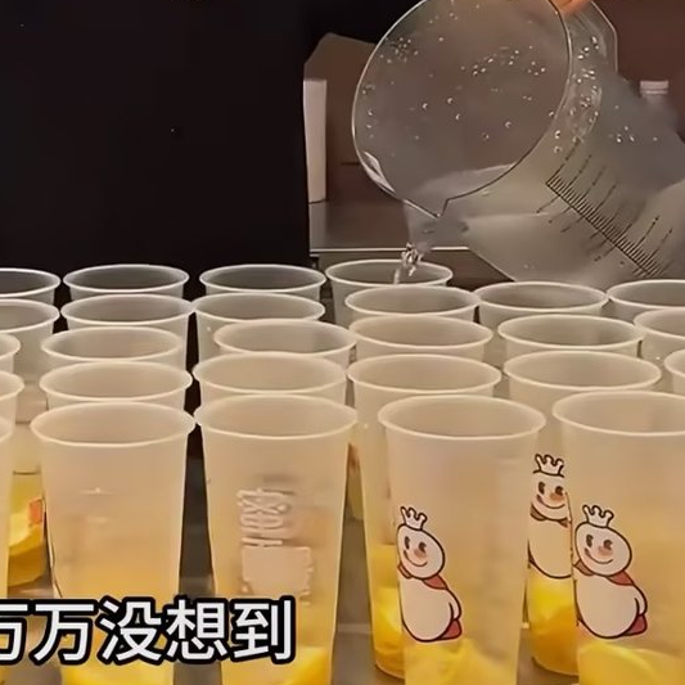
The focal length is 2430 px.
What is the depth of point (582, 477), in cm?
140.3
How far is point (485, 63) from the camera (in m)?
1.844
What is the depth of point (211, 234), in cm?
199.6
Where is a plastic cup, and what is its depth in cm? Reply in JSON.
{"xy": [374, 473], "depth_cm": 149.9}
